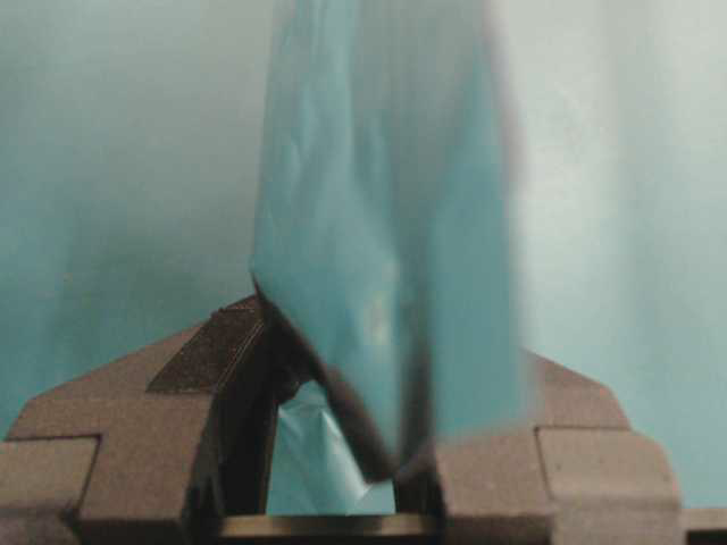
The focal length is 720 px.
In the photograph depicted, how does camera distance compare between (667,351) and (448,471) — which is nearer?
(448,471)

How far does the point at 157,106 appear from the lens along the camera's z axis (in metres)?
0.193

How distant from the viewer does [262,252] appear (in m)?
0.182

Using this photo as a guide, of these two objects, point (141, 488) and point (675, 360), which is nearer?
point (141, 488)

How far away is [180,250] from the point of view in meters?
0.177

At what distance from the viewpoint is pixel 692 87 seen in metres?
0.201

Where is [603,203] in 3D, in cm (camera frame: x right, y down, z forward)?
(6.6, -1.7, 18.6)

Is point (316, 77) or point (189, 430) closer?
point (189, 430)

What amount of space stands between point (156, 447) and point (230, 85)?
0.134 metres

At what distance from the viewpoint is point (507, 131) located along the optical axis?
0.193m

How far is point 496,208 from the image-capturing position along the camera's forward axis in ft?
0.615

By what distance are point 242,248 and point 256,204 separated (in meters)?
0.013

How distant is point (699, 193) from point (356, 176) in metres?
0.090

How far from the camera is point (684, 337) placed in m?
0.174

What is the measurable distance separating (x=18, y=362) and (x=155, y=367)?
8.4 centimetres

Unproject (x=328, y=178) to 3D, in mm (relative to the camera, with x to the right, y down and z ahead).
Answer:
(-5, -23, 184)

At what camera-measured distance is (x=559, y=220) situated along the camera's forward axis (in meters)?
0.184

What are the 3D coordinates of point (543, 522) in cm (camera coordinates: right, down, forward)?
(2.0, 2.6, 7.4)

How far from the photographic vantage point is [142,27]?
0.664 ft

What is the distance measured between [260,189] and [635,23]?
0.391 feet

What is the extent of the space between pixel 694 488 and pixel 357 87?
12.7cm
